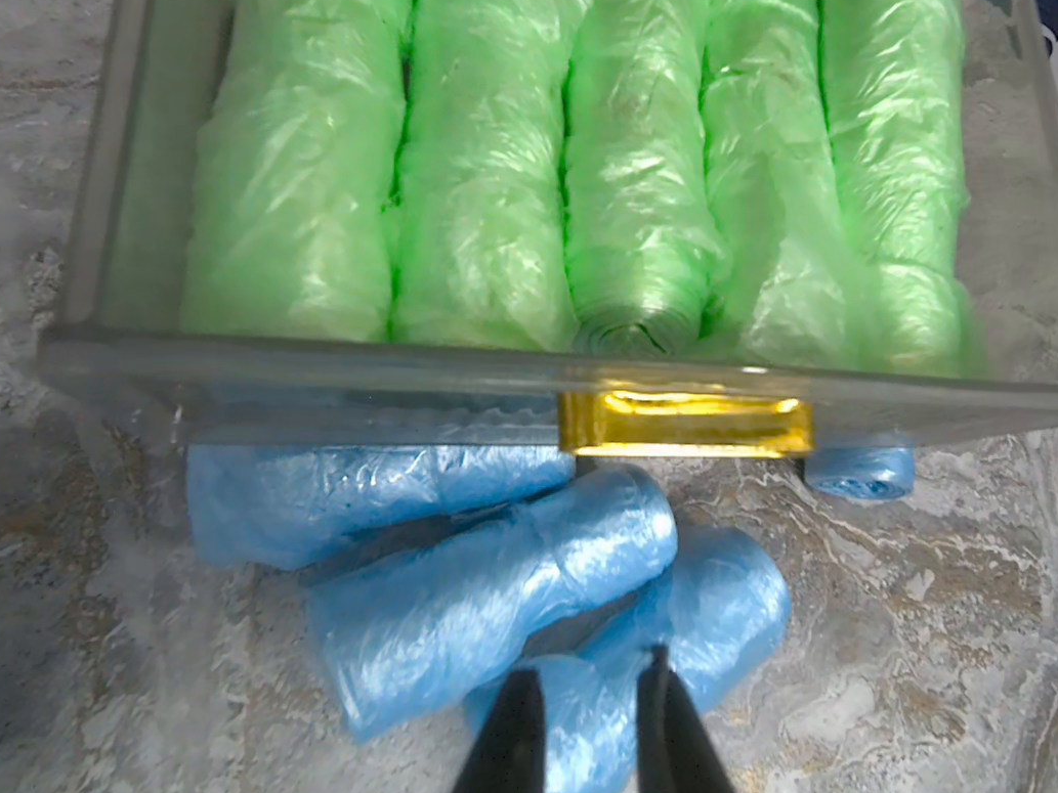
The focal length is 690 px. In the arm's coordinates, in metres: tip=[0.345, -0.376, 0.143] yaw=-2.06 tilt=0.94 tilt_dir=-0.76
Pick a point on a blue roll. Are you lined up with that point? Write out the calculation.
Blue roll: pixel (423, 623)
Going straight down, the gripper lands at: (468, 684)
Gap right in the image ≈ -0.014 m
Gap up in the image ≈ 0.013 m
Image right, in the arm's axes = (cos(yaw), sin(yaw)) = (cos(-2.06), sin(-2.06)) = (-0.470, -0.883)
Image up, in the arm's axes = (-sin(yaw), cos(yaw)) = (0.883, -0.470)
Move = gap right * image right + gap up * image up = -0.014 * (-0.470, -0.883) + 0.013 * (0.883, -0.470) = (0.018, 0.006) m
New position = tip + move = (0.345, -0.376) + (0.018, 0.006) = (0.363, -0.370) m
Length of the move = sqrt(0.018^2 + 0.006^2) = 0.019 m
Lined up (within 0.02 m)? 0.019 < 0.02, so yes
